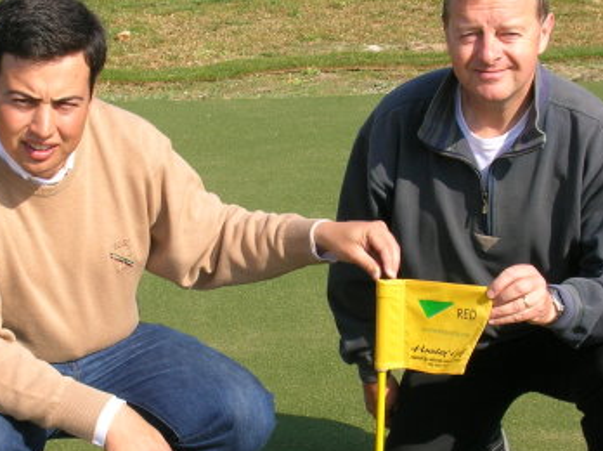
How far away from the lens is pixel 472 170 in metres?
3.06

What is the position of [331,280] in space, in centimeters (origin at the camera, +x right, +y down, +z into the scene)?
(7, 12, 322)

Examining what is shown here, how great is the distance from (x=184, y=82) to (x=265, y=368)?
5111 mm

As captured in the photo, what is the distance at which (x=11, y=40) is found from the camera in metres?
2.72

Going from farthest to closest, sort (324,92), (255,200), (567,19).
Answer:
(567,19)
(324,92)
(255,200)

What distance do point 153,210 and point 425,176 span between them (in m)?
0.59

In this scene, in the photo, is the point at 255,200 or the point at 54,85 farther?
the point at 255,200

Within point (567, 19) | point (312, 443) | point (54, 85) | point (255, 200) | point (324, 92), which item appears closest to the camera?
point (54, 85)

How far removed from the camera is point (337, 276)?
10.5 ft

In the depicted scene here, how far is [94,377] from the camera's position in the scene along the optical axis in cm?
303

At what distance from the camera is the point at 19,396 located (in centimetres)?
267

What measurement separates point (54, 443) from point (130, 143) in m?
1.05

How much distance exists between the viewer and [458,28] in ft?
9.74

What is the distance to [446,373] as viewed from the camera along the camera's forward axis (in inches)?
116

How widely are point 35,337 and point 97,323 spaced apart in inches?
5.4

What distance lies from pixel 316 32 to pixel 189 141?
4549mm

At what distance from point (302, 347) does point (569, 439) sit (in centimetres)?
92

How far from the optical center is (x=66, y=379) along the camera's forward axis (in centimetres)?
271

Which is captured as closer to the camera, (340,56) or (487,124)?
(487,124)

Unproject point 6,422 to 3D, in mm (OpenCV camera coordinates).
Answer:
(-576, 383, 2773)

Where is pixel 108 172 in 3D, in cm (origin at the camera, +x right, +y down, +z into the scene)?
(-40, -11, 297)

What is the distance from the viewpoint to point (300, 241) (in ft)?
9.88

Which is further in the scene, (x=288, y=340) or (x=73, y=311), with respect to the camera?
(x=288, y=340)
